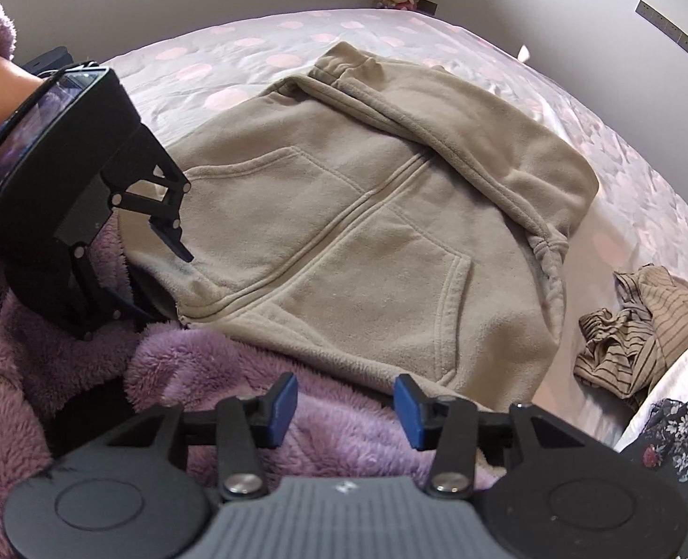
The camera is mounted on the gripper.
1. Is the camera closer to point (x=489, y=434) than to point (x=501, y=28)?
yep
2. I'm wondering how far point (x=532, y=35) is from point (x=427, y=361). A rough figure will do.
approximately 2.01 metres
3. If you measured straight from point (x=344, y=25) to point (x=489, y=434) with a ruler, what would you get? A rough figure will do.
approximately 1.02 metres
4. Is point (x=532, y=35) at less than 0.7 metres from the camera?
nope
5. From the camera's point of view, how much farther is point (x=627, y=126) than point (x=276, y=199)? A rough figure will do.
approximately 0.87 metres
